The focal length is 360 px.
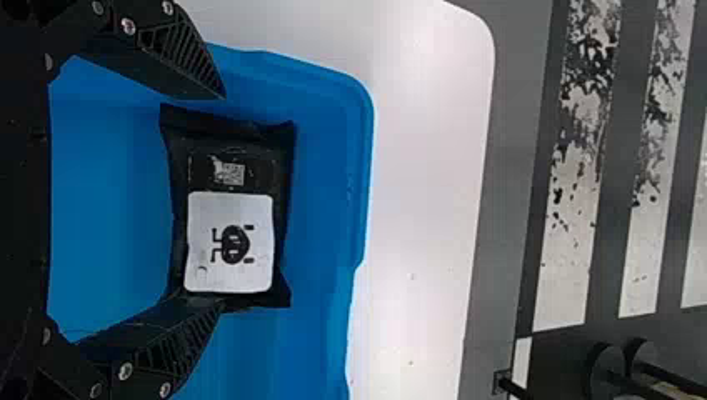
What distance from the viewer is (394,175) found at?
12.83 inches

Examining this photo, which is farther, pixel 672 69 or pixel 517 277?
pixel 672 69

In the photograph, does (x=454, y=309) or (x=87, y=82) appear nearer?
(x=87, y=82)

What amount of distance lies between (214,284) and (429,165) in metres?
0.215

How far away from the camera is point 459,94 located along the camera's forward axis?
1.162 ft

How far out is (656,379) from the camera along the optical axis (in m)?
2.138

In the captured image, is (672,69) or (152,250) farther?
(672,69)

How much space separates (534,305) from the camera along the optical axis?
162.3 cm

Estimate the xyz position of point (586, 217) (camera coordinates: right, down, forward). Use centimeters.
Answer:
(113.5, 9.2, 175.2)

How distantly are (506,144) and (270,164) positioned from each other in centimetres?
140.1

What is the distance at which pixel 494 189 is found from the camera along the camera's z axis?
1.448 m

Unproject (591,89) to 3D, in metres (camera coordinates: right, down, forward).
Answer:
(1.122, -0.519, 1.692)

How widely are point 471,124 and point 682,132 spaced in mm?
2581

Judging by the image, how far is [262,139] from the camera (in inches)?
9.65

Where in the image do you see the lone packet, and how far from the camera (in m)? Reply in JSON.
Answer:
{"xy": [227, 245], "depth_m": 0.226}

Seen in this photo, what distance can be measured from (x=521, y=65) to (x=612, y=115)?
27.83 inches

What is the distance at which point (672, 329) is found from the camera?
227.2 centimetres

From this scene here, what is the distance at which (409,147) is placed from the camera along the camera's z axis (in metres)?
0.331
